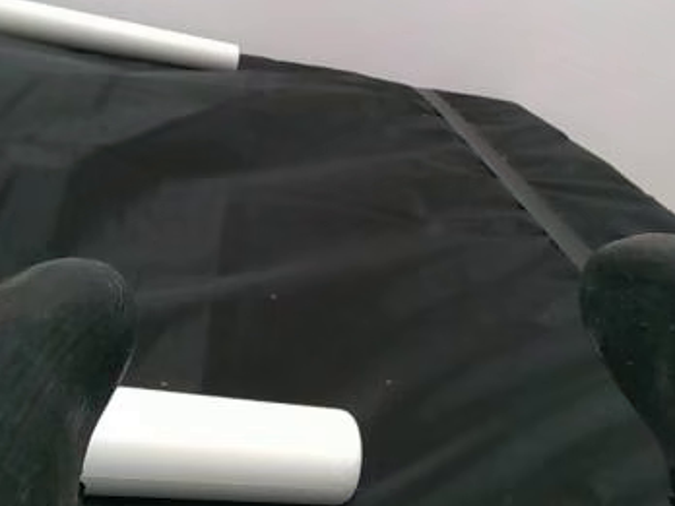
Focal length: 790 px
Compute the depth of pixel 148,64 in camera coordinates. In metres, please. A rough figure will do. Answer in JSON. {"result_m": 0.62}
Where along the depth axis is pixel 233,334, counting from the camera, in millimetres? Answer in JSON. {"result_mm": 284}
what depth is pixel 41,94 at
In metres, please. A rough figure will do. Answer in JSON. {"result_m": 0.48}
